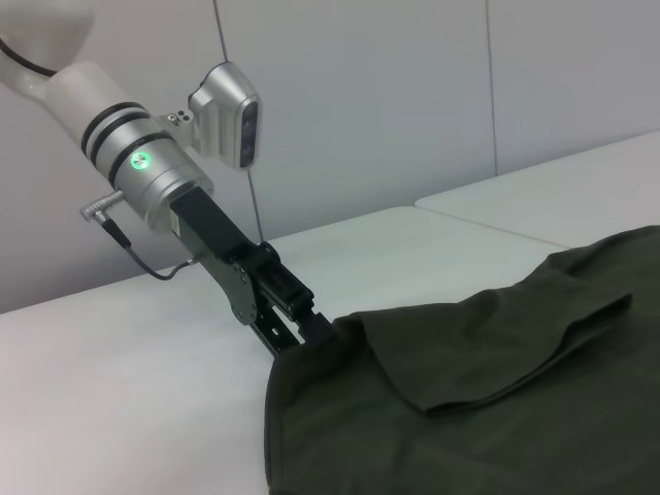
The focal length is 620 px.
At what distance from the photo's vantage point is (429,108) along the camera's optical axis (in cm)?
90.2

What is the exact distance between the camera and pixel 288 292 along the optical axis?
0.44 meters

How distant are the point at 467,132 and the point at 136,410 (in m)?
0.66

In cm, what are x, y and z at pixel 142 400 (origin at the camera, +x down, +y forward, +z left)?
(11.2, 46.6, 14.4)

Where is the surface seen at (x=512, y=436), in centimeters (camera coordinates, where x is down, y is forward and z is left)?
(10.6, 35.6, -9.9)

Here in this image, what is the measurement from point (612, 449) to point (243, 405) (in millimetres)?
234

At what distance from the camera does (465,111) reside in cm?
92.6

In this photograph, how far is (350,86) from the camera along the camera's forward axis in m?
0.85

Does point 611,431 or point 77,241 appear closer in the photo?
point 611,431

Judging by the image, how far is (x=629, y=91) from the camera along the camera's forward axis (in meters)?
1.04

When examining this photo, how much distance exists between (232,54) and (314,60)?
10.7 centimetres

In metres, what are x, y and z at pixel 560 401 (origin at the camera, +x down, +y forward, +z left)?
(0.092, 0.382, -0.136)

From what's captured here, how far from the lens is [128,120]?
48.0 centimetres

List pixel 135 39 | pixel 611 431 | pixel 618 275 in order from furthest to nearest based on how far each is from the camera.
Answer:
pixel 135 39, pixel 618 275, pixel 611 431

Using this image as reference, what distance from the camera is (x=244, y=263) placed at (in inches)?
17.49

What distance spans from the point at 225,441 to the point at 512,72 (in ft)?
2.43

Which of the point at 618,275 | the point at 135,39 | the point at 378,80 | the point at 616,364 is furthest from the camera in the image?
the point at 378,80

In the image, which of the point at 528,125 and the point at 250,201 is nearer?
the point at 250,201

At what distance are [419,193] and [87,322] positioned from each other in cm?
50.6

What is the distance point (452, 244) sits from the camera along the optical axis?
694 millimetres

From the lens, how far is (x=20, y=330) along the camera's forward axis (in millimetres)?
640

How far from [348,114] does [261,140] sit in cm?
12.8

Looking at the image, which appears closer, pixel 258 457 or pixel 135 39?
pixel 258 457
